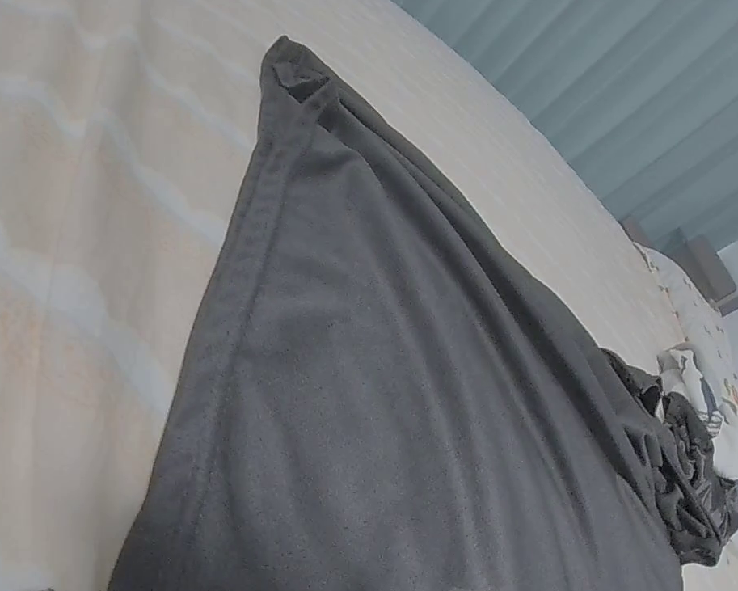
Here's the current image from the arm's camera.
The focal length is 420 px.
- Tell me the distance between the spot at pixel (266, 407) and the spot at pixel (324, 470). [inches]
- Around 1.2 inches.
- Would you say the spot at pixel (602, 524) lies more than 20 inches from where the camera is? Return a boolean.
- false
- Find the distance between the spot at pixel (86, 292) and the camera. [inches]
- Roughly 4.4 inches.
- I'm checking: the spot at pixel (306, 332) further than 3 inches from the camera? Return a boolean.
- true
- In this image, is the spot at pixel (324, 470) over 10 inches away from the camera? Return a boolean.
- false
